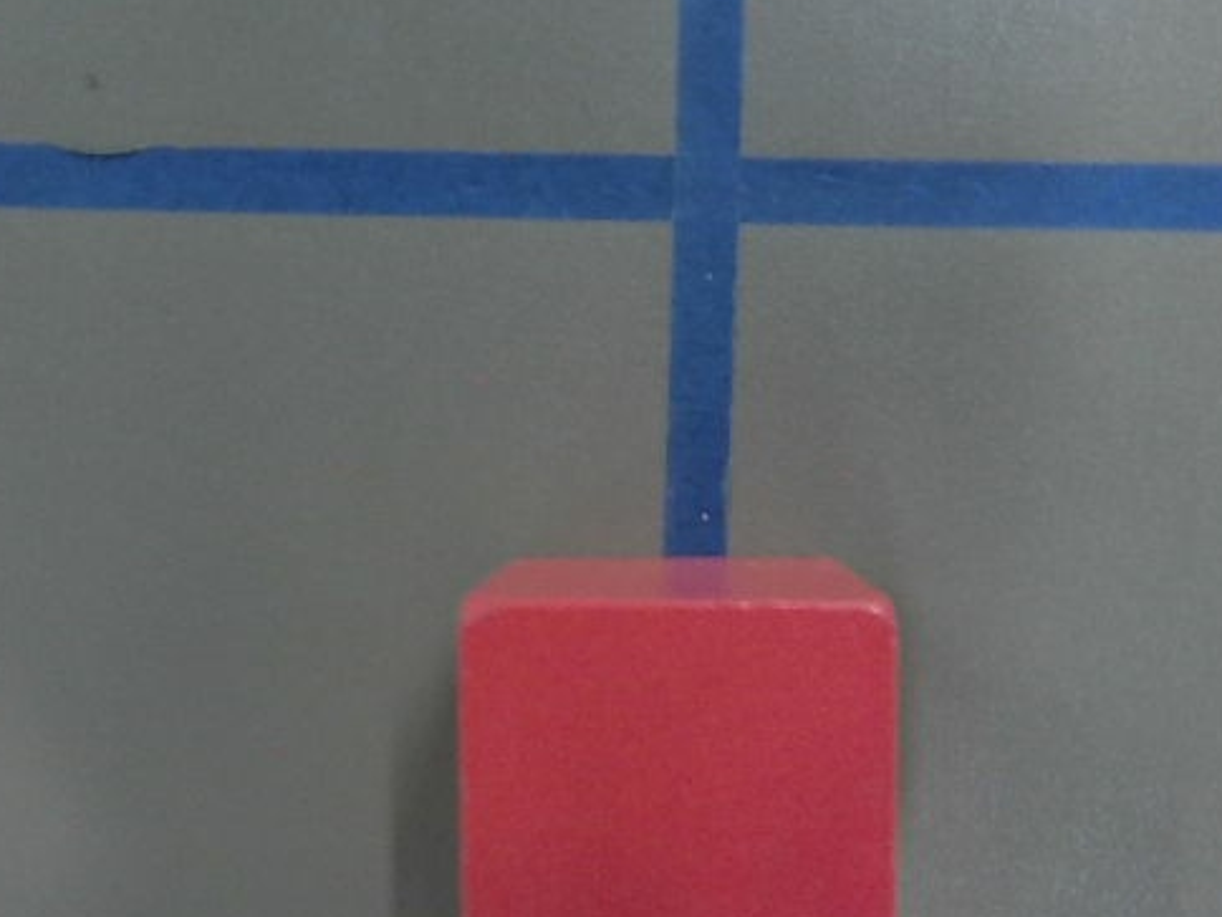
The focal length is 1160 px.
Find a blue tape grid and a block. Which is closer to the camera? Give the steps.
Blue tape grid: at (698, 188), depth ≈ 18.1 cm
Block: at (680, 723), depth ≈ 13.2 cm
Depths: 13.2 < 18.1
Closer: block
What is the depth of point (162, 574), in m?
0.189
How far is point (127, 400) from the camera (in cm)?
18.8
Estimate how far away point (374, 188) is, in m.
0.183
